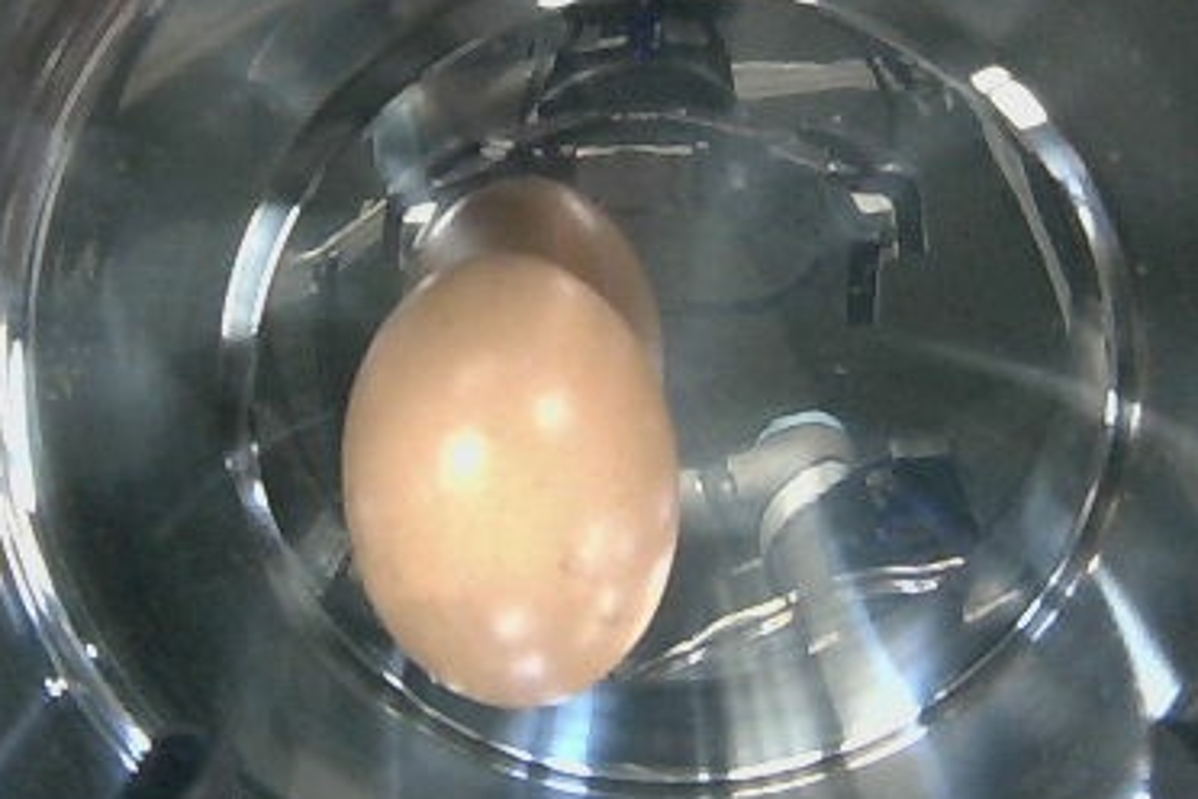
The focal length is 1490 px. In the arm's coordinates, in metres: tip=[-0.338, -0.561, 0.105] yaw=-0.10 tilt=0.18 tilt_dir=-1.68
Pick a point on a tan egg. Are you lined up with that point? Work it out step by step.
Tan egg: pixel (510, 459)
Going straight down, the gripper lands at: (663, 610)
Error right in the image ~ -0.018 m
Error up in the image ~ 0.022 m
Image right, in the arm's axes = (cos(yaw), sin(yaw)) = (cos(-0.10), sin(-0.10)) = (0.995, -0.100)
Image up, in the arm's axes = (-sin(yaw), cos(yaw)) = (0.100, 0.995)
Move = error right * image right + error up * image up = -0.018 * (0.995, -0.100) + 0.022 * (0.100, 0.995) = (-0.016, 0.024) m
New position = tip + move = (-0.338, -0.561) + (-0.016, 0.024) = (-0.354, -0.537) m
Length of the move = sqrt((-0.016)**2 + 0.024**2) = 0.029 m
Lined up (within 0.02 m)? 0.029 >= 0.02, so no
